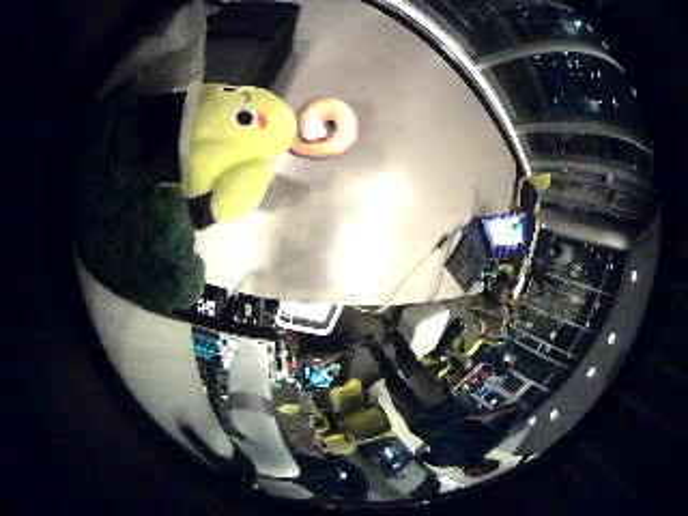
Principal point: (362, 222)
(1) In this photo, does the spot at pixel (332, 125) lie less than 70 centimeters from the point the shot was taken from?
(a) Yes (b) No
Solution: a
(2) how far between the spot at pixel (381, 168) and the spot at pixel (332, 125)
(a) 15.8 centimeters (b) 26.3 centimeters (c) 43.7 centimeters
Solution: a
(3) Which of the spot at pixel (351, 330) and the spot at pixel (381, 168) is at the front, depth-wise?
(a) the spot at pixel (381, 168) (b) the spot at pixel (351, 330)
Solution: a
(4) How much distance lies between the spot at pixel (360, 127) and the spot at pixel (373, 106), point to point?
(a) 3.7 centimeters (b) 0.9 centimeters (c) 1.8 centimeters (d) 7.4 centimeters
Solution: d
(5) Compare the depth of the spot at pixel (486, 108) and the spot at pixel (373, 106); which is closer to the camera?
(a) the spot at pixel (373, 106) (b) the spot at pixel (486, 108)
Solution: a
